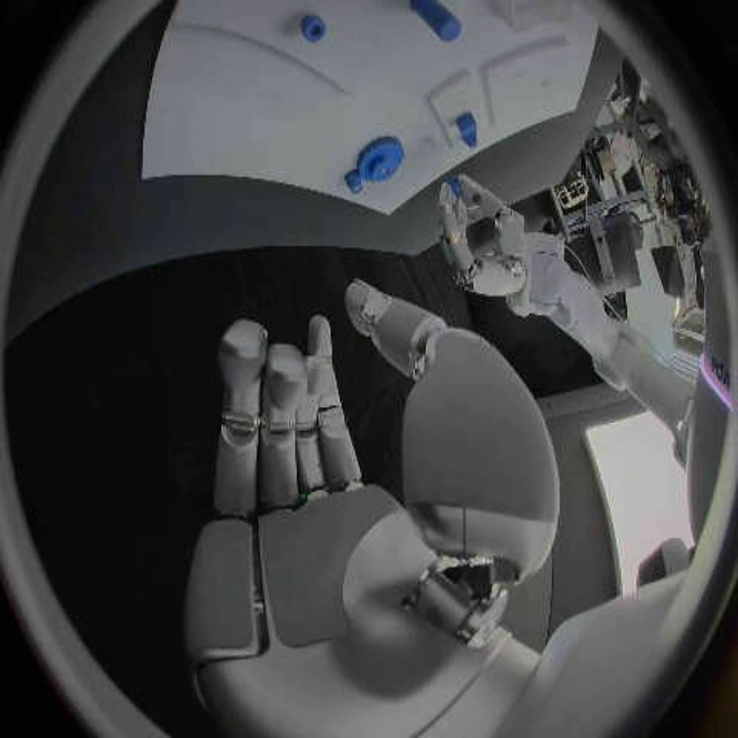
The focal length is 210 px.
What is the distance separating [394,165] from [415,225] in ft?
1.063

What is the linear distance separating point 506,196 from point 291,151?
61.8 centimetres

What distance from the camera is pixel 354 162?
0.204 m

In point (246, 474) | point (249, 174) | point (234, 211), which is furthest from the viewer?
point (234, 211)

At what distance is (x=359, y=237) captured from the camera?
0.444 m

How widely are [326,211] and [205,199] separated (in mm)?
186

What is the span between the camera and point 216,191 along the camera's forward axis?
0.492 feet

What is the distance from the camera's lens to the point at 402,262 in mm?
1504

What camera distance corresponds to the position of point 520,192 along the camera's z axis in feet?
1.401

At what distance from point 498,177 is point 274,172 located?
470 millimetres

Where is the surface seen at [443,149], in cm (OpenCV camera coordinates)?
(11.7, -25.5, 22.3)

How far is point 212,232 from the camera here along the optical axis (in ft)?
0.653

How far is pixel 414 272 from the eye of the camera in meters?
1.653

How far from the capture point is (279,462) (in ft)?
0.295

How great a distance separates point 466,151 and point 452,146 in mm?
39

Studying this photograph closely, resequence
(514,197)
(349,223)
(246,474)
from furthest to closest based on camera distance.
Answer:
(514,197) > (349,223) > (246,474)

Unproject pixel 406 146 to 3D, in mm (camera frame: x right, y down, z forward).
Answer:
(56, -228, 204)

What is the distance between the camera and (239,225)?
217 mm

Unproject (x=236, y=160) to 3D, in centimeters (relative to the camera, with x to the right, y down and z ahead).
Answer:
(-11.6, -15.1, 13.0)

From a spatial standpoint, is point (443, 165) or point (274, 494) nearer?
point (274, 494)

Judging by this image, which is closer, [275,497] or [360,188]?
[275,497]

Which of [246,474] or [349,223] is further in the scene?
[349,223]

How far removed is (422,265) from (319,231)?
1.697 meters
